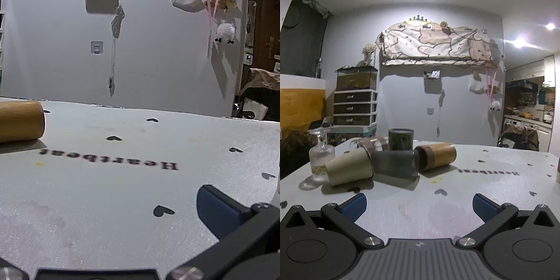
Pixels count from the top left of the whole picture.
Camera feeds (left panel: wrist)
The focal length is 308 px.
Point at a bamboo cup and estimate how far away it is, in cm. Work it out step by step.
Pixel: (6, 128)
Edges: (6, 101), (8, 143)
Size in the image = √((8 − 6)² + (143 − 101)²) = 42 px
Physical size ≈ 6.9 cm
Depth = focal length × physical size / size in the image = 308 × 6.9 / 42 = 50.6 cm
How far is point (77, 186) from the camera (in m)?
0.378
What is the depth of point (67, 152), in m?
0.481
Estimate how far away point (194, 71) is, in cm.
131.2
